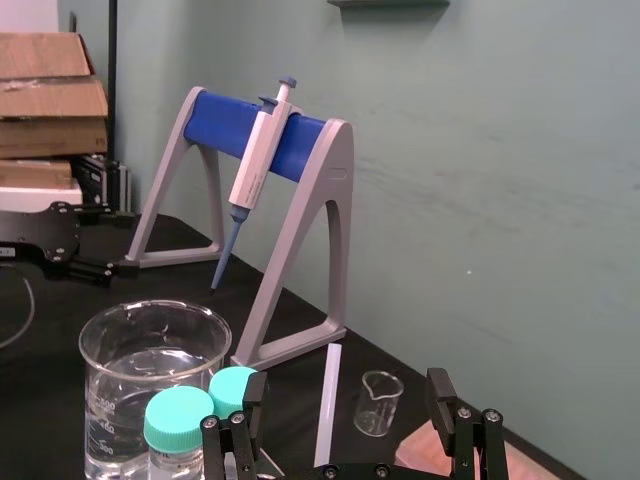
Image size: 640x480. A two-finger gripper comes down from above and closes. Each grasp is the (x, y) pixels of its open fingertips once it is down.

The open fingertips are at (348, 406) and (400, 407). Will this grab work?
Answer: Yes

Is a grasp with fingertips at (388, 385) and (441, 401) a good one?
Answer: No

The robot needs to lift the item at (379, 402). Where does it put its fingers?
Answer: [[346, 396], [405, 419]]

